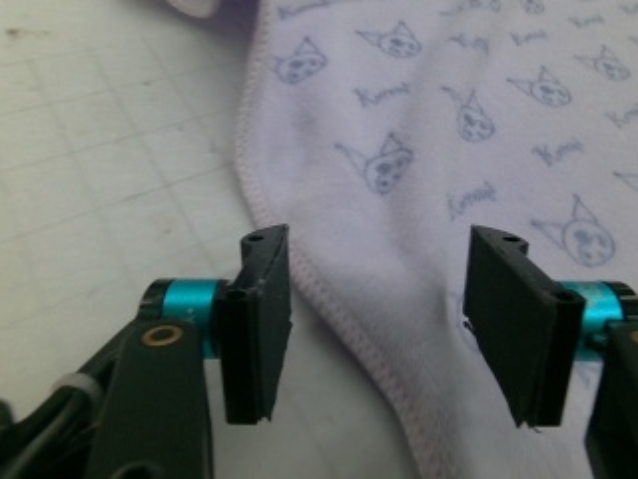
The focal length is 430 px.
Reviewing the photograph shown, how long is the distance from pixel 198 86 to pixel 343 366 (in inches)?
4.48

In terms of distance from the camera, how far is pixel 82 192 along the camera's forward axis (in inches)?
4.99

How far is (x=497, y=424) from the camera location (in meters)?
0.089

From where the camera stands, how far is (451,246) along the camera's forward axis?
0.398 ft

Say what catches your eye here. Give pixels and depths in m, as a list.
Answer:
- cloth (513, 120): 0.173 m

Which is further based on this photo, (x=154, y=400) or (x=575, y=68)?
(x=575, y=68)

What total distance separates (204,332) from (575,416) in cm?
8.2

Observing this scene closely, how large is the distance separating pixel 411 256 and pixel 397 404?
36 mm

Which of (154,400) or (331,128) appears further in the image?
(331,128)

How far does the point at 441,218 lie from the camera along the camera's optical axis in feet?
0.396

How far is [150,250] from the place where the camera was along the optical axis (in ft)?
0.392

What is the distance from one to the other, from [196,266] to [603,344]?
0.312 feet

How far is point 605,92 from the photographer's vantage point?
200 millimetres

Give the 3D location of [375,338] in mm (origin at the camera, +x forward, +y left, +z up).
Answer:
(93, -12, -21)

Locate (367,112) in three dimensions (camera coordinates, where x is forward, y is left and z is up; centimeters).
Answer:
(15.0, -1.7, 4.4)

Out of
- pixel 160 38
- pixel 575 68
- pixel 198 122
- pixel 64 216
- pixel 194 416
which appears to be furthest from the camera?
pixel 575 68

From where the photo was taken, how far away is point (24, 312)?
10.5 centimetres

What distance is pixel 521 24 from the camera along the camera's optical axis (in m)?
0.216
